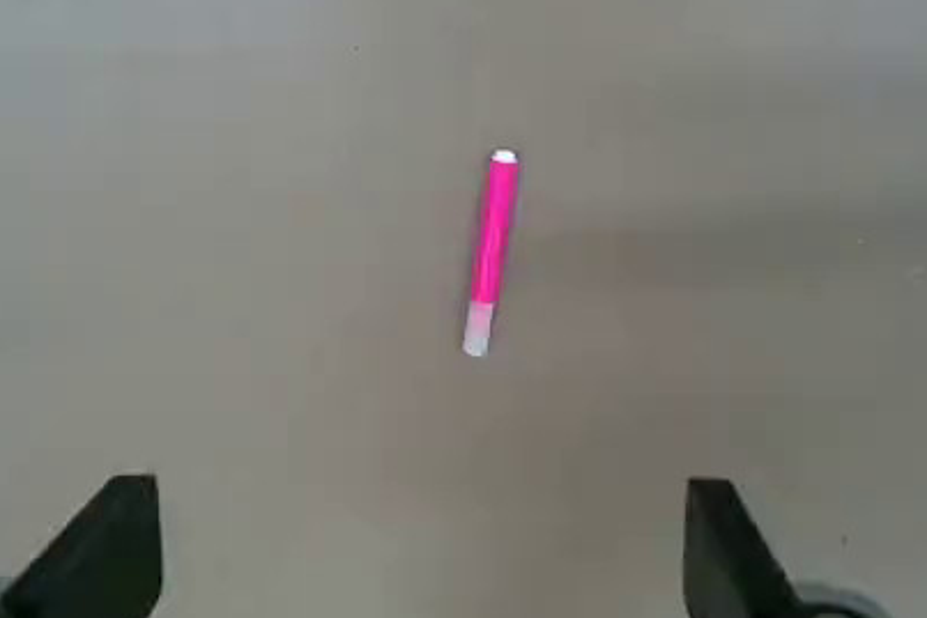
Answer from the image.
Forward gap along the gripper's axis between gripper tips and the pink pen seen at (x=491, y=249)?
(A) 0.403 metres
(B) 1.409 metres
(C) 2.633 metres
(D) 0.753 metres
A
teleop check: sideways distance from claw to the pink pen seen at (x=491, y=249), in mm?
Right by 11 millimetres.
